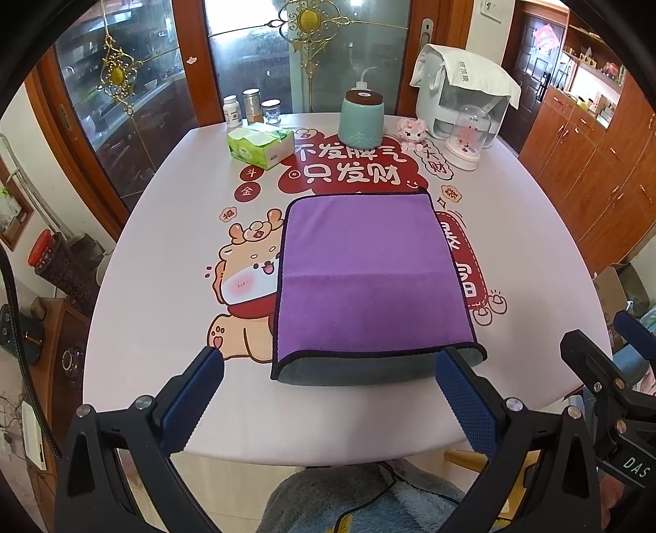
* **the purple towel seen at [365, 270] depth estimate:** 383 millimetres
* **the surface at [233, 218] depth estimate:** 446 millimetres
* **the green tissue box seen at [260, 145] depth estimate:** 470 millimetres
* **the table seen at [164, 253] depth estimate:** 406 millimetres
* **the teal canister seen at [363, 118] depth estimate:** 491 millimetres
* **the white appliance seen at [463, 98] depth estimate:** 499 millimetres
